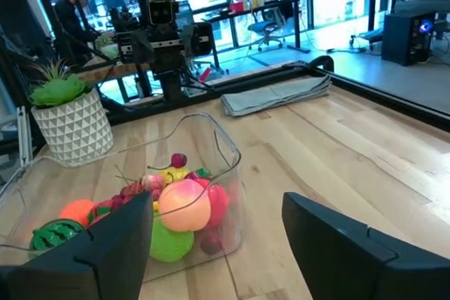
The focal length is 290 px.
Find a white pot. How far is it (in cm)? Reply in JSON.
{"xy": [74, 126], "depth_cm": 54.3}
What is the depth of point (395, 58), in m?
3.132
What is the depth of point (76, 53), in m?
2.279
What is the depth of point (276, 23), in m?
4.820
